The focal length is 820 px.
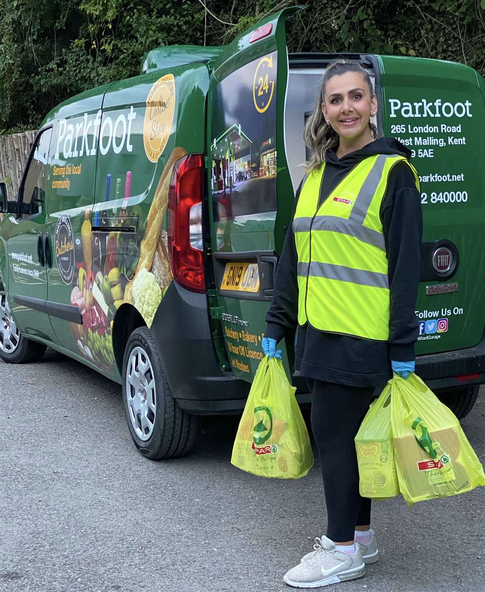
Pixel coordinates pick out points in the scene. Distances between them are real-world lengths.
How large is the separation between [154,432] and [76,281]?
4.56 feet

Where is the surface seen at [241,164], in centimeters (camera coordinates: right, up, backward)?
(0, 58, -366)

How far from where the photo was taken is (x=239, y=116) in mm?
3650

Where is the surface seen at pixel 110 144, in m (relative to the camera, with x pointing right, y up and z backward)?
(-0.78, 0.89, -4.84)

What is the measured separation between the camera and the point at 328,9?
352 inches

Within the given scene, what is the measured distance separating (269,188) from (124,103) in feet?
5.40

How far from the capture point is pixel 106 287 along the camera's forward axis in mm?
4809

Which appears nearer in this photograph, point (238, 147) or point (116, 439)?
point (238, 147)

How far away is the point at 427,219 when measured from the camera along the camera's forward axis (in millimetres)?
3885

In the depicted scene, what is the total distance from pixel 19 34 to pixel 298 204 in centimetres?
1182

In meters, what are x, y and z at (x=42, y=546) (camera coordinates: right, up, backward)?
(-0.84, -1.06, -3.47)

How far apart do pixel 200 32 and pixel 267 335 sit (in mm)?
8752

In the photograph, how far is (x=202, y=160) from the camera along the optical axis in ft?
13.1

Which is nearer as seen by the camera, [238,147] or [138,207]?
[238,147]

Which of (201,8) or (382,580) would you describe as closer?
(382,580)

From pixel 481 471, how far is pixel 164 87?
101 inches

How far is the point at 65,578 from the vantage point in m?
3.16

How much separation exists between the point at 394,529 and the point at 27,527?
162cm

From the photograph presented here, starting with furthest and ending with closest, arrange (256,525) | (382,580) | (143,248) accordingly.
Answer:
(143,248)
(256,525)
(382,580)

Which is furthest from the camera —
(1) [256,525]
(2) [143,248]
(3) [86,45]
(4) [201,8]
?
(3) [86,45]

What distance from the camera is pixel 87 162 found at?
16.9 feet

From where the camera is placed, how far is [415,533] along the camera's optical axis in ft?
11.4

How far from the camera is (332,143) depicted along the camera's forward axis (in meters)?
3.02
